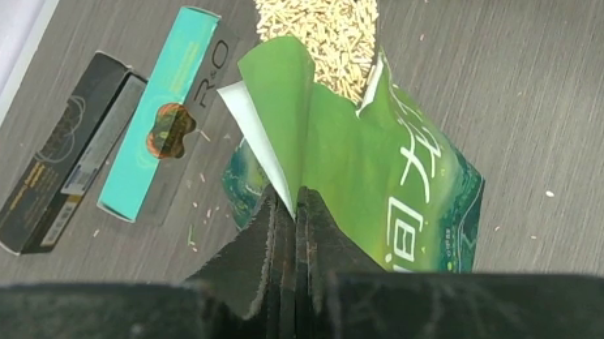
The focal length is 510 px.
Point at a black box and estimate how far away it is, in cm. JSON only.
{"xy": [50, 191], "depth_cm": 43.9}
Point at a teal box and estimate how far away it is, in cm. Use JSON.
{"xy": [183, 84], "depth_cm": 43.0}
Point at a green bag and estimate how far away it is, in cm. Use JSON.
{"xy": [401, 192], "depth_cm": 23.0}
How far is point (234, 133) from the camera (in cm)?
46.1
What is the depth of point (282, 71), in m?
0.159
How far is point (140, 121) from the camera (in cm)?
43.2
